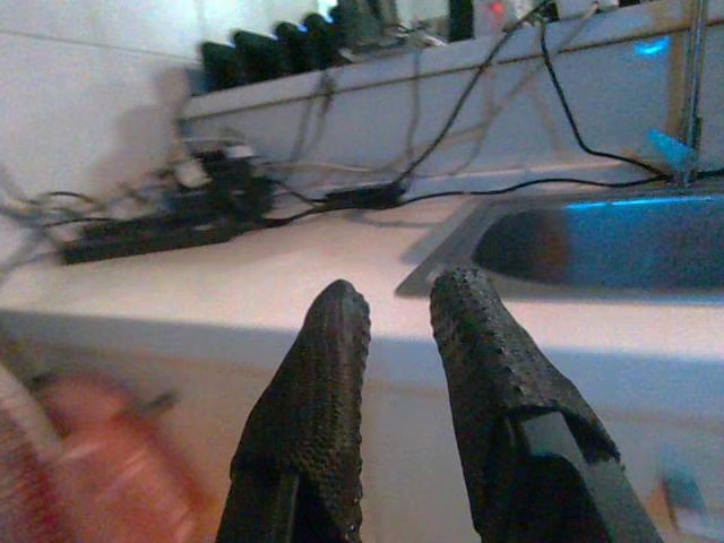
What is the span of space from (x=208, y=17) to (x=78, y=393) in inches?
35.93

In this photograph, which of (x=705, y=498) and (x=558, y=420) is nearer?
(x=558, y=420)

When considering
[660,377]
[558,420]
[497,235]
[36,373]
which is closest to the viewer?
[558,420]

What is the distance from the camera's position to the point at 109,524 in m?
0.380

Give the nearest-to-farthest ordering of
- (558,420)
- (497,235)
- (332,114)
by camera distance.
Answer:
(558,420) < (497,235) < (332,114)

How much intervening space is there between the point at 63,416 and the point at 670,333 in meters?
0.481

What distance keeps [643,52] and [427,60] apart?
0.961ft

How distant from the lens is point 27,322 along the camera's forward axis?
43.7 centimetres

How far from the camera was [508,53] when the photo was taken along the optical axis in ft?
2.124

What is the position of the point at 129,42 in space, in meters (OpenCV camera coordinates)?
(-0.439, -0.427, 0.846)

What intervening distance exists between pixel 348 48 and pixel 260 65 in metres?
0.257

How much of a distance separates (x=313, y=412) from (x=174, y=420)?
1.267 ft

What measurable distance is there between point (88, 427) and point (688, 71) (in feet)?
2.542

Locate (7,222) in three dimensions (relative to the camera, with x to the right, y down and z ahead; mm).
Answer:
(-533, -73, 677)

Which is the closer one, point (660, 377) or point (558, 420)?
point (558, 420)

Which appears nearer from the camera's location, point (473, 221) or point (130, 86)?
point (473, 221)

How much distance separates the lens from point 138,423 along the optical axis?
412mm

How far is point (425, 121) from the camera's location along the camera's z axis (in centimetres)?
73.8

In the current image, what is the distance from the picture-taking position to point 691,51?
0.551 meters

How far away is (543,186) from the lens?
0.689 meters

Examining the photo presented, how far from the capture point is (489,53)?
655 mm

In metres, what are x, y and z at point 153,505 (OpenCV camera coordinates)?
(-0.189, 0.210, 0.406)

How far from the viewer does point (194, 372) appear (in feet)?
1.173
